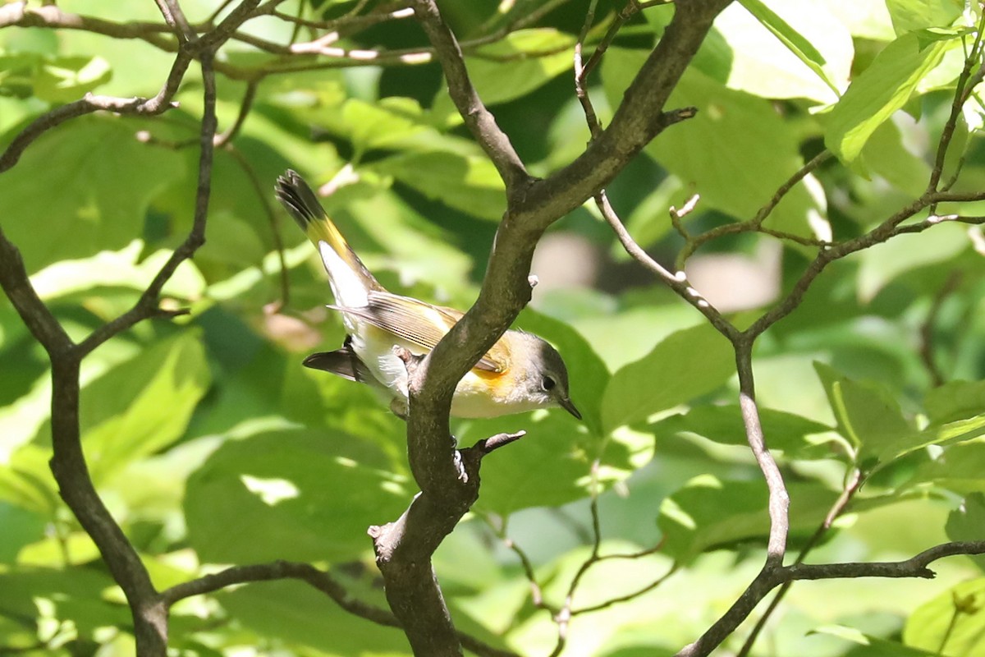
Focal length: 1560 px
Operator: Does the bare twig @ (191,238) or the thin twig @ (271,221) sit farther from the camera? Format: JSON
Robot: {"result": "thin twig"}
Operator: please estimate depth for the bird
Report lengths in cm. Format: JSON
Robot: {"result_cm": 51.5}
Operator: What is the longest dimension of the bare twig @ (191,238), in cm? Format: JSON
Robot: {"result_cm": 8.9}
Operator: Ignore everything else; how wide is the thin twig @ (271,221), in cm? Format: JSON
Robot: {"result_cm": 0.3}
